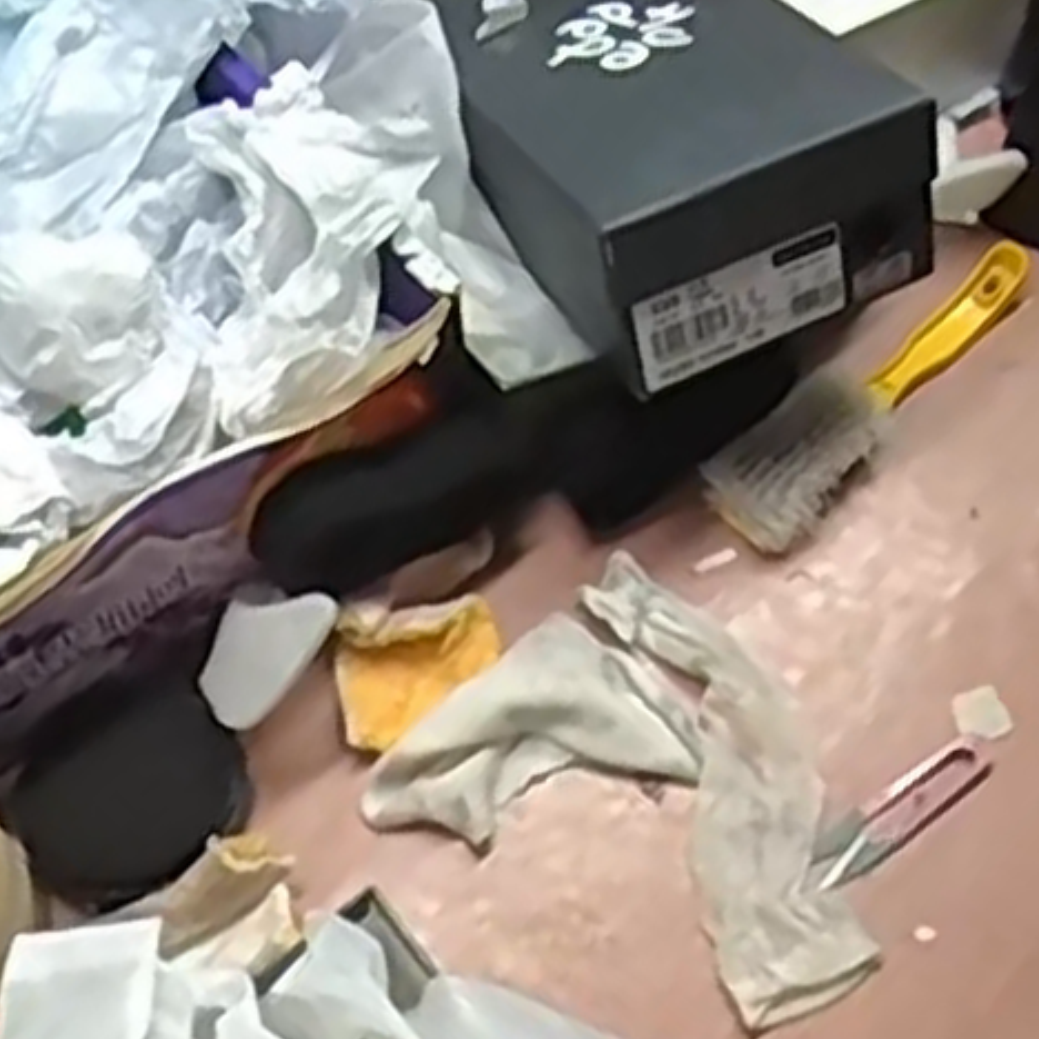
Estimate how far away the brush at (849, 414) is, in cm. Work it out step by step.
Opposite edges: (720, 520), (1030, 257)
Real size across the line of sight ≈ 20.9 cm
Size in pixels = sqrt((1030 - 720)^2 + (520 - 257)^2) = 407 px
Focal length ≈ 1580 px
Depth = focal length * real size / size in pixels = 1580 * 20.9 / 407 = 81.1 cm
